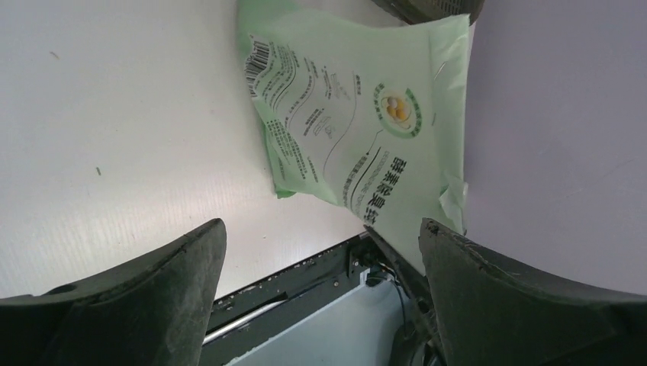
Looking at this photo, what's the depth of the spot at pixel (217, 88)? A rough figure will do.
approx. 370 mm
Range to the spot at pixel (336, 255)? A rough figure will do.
approx. 599 mm
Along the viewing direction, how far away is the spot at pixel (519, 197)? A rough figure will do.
approx. 752 mm
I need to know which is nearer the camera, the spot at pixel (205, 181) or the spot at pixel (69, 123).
the spot at pixel (69, 123)
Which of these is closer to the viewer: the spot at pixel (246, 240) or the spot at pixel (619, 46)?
the spot at pixel (246, 240)
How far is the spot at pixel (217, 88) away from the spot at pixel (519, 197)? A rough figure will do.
approx. 701 mm
